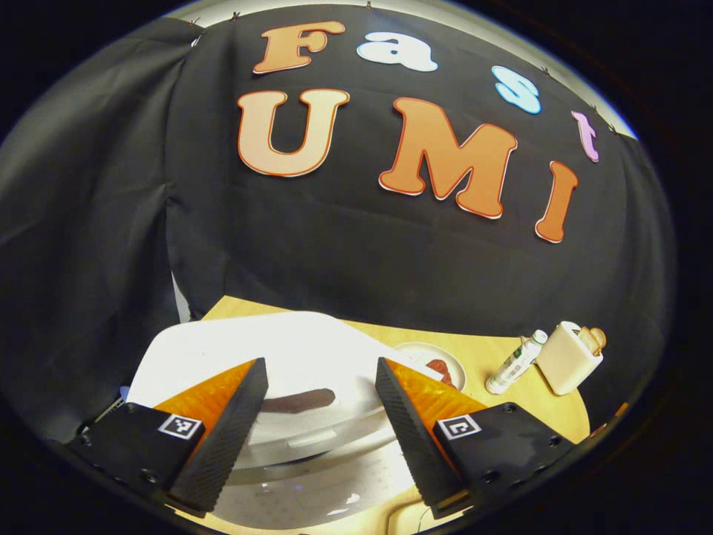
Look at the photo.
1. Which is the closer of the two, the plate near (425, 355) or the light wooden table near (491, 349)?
plate
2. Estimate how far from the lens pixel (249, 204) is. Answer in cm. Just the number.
60.2
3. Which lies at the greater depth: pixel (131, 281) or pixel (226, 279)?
pixel (226, 279)
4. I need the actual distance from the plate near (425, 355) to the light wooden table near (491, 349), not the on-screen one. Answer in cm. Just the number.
26.6
